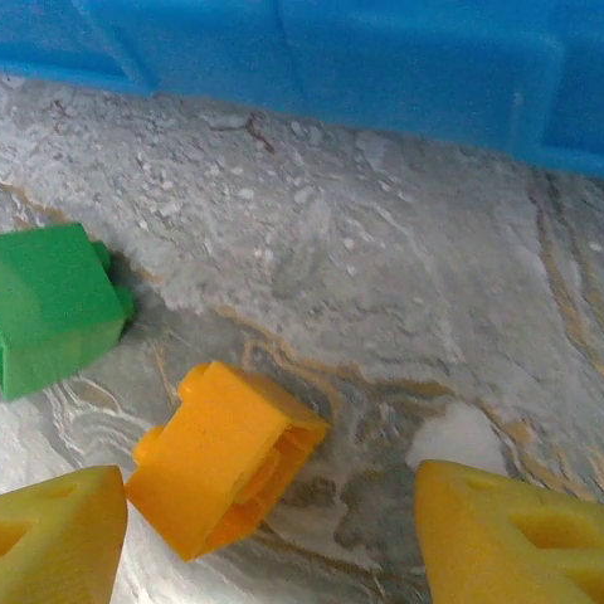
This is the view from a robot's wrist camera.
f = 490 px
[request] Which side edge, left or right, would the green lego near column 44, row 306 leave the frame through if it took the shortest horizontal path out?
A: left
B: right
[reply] A
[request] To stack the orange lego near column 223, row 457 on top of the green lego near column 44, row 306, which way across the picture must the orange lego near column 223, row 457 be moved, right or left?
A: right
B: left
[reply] B
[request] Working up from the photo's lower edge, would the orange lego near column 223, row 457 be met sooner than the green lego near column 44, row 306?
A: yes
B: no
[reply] A
